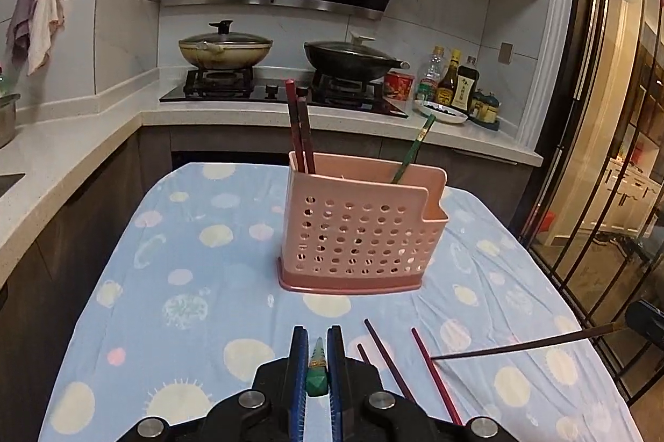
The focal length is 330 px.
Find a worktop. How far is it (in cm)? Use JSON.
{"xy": [187, 309], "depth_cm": 33.1}
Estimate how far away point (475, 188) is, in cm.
104.2
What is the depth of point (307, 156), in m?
0.29
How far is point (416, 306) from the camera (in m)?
0.39
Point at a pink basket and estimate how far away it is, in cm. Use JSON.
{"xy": [359, 233], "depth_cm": 34.4}
